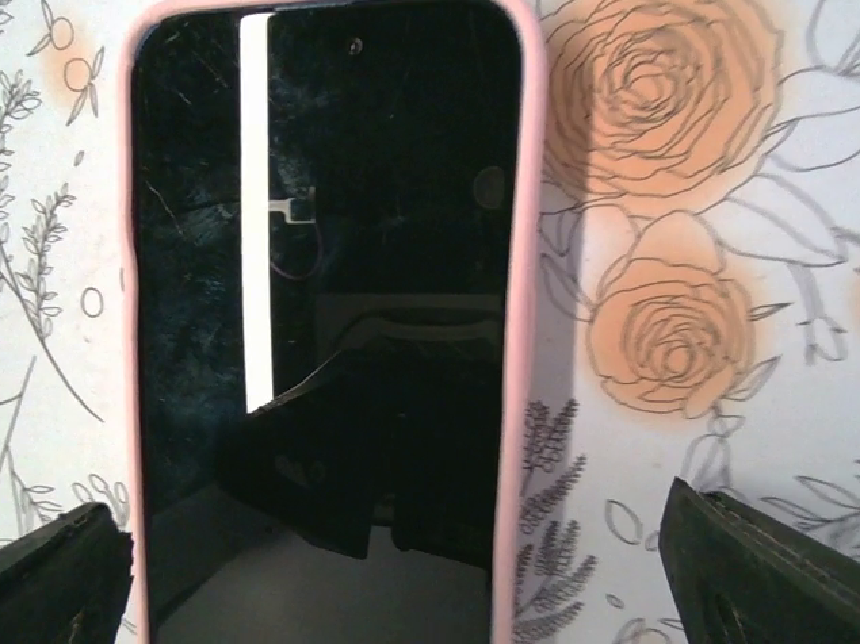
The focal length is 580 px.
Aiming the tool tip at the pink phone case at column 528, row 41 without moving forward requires 18 mm to the right and 73 mm up.
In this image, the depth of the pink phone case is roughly 91 mm.
